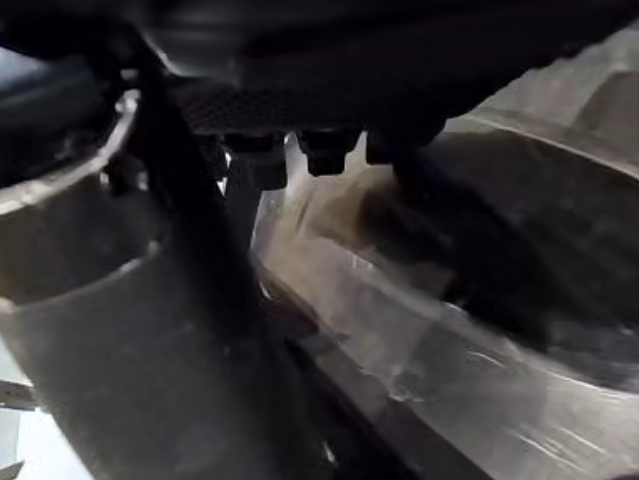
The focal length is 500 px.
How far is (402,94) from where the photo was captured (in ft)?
0.23

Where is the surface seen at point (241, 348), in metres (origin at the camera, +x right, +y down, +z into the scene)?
(-0.011, 0.016, 0.071)

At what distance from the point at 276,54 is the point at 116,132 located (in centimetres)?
2.1

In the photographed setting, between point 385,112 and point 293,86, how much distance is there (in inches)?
0.57

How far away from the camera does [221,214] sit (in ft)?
0.23

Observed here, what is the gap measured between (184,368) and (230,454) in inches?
0.68

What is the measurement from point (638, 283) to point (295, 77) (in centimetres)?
7.8

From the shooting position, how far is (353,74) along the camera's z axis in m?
0.07

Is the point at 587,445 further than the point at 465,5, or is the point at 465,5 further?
the point at 587,445

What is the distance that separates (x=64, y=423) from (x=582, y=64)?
118 millimetres

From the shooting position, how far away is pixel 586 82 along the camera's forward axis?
114mm

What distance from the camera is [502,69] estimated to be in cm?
6.7

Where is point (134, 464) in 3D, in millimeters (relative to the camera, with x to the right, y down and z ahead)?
(-27, 33, 69)

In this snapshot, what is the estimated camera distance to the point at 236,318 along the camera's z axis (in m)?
0.07

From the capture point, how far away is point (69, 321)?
58 millimetres

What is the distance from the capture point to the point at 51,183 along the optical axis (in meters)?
0.05

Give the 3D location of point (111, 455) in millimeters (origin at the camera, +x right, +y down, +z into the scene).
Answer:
(-30, 31, 68)

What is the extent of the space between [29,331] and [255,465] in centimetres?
3.9

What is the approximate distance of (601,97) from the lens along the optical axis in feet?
0.37

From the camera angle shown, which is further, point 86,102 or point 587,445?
point 587,445

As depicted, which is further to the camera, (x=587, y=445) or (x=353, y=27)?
(x=587, y=445)
